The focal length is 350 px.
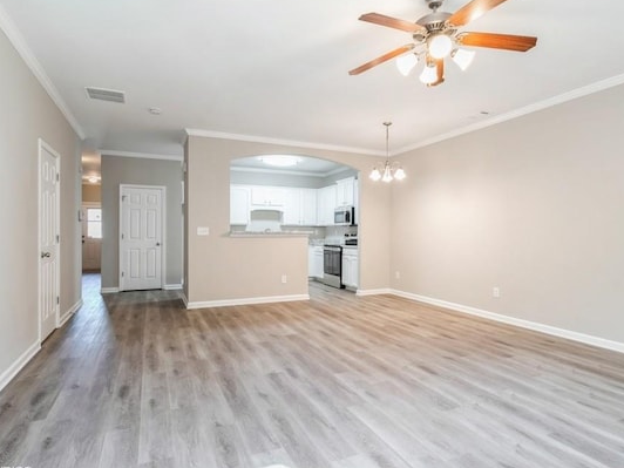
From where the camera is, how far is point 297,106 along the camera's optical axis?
13.7 feet

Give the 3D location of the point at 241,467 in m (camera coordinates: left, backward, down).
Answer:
(0.35, -1.71, 1.14)

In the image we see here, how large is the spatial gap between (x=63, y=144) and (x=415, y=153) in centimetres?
517

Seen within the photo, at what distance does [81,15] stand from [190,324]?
3.29 m

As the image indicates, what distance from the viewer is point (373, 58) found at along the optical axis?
3.08 m

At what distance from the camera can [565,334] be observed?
3.85 metres

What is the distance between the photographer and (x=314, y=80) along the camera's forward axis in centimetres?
349

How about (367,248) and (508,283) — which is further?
(367,248)

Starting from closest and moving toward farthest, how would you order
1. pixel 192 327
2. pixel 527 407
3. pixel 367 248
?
pixel 527 407 < pixel 192 327 < pixel 367 248

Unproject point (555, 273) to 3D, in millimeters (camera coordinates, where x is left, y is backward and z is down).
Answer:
(-2734, -3965, 447)

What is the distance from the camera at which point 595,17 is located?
246cm

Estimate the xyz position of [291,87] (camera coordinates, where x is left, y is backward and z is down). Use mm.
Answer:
(215, -3655, -1531)

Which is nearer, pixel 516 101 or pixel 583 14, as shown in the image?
pixel 583 14

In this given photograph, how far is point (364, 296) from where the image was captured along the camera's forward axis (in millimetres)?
6290

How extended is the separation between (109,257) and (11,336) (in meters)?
4.31

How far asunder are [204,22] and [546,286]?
14.3 feet

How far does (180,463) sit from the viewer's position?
173 centimetres

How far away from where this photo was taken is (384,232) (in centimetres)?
655

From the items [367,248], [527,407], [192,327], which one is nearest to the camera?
[527,407]

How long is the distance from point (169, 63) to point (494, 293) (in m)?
4.61

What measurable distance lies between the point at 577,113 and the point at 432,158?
2.11 meters

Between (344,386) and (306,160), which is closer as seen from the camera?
(344,386)

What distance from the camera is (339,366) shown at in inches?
120
